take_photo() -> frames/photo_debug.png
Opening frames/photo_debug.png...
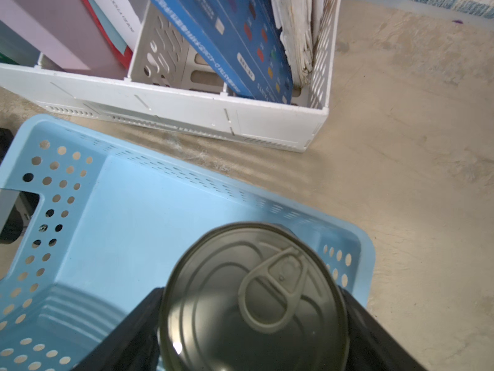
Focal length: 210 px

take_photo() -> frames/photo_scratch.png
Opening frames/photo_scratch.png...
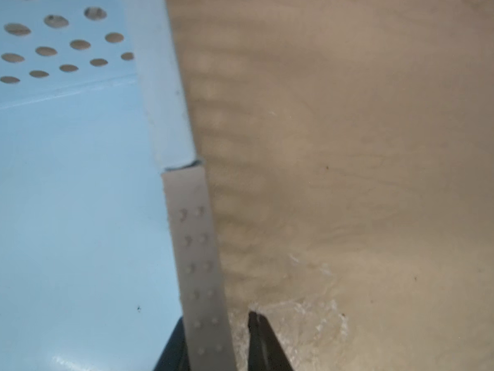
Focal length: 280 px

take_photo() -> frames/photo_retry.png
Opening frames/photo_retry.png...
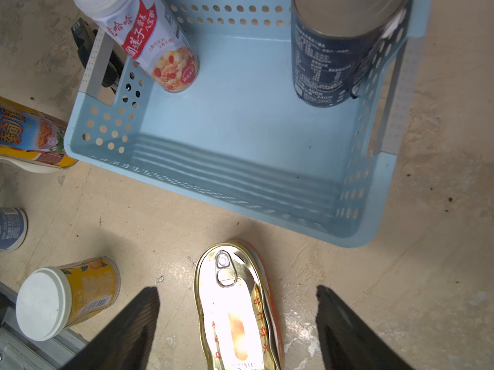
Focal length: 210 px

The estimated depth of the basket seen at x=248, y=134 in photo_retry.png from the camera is 10 inches.
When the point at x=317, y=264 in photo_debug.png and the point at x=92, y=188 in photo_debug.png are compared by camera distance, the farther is the point at x=92, y=188 in photo_debug.png.
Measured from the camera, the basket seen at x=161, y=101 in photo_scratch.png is 3 inches away.
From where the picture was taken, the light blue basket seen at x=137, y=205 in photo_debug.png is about 10 inches away.
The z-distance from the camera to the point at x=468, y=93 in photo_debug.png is 10 inches.
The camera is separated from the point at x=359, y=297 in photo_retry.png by 8 inches.
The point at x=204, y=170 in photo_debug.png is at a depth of 6 inches.
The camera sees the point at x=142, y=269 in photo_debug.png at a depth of 9 inches.
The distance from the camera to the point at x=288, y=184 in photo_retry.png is 9 inches.
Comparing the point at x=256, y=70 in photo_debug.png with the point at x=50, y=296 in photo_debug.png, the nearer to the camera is the point at x=256, y=70 in photo_debug.png.
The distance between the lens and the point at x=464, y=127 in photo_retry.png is 8 inches.
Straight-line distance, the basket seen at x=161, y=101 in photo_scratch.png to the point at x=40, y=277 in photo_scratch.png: 5 inches.
